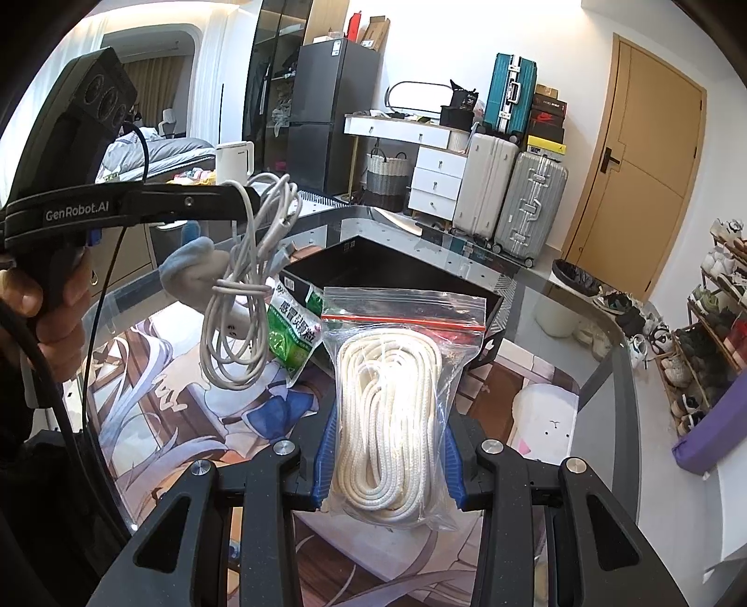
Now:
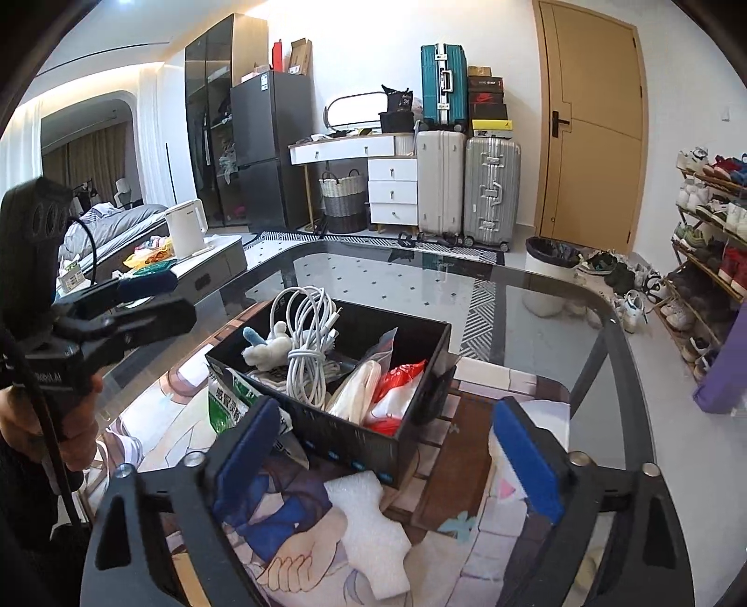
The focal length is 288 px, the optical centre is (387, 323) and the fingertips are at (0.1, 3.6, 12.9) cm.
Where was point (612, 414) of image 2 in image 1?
[608, 427]
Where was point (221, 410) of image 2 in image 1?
[282, 323]
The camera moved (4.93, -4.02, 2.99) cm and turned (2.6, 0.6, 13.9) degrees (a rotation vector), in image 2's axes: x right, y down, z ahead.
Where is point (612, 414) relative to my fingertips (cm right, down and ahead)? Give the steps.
Same point in image 1: (608, 427)
Lens distortion: too large to triangulate
Estimated depth ≈ 22.4 cm
Right of the camera ≈ 24.0 cm
Down from the camera ≈ 9.8 cm
Offset = (right, down, depth) - fingertips = (24.0, 9.8, 22.4) - (0.1, 3.6, 12.9) = (23.9, 6.2, 9.5) cm
Between the fingers? no
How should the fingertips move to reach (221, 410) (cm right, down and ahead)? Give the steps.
Same point in image 1: (282, 323)
Lens distortion: too large to triangulate
Estimated depth ≈ 20.2 cm
Right of the camera ≈ -13.7 cm
Down from the camera ≈ 7.3 cm
Offset = (right, down, depth) - fingertips = (-13.7, 7.3, 20.2) - (0.1, 3.6, 12.9) = (-13.8, 3.7, 7.3) cm
Between the fingers? no
